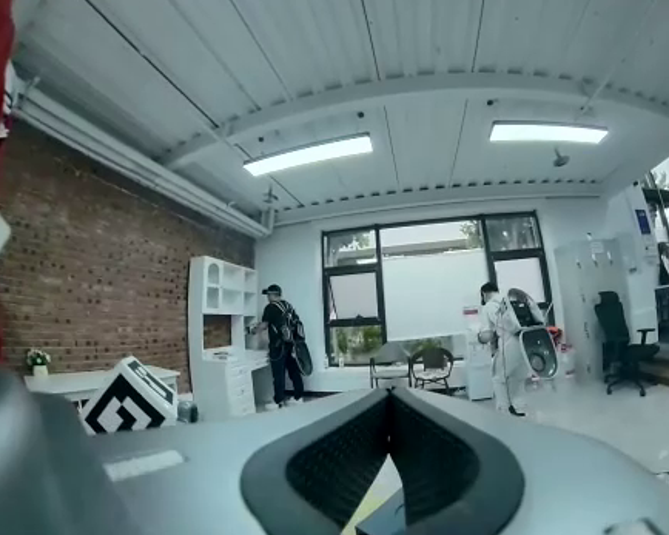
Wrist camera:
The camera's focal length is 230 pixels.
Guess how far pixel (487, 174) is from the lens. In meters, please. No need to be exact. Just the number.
2.51
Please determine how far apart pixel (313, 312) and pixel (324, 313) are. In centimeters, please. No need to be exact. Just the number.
17
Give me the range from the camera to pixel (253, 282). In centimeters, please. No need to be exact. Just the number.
345
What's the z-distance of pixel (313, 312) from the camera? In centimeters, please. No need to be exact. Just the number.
351
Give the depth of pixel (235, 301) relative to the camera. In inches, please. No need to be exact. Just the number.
122
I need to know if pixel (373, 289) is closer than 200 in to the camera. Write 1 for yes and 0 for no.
1
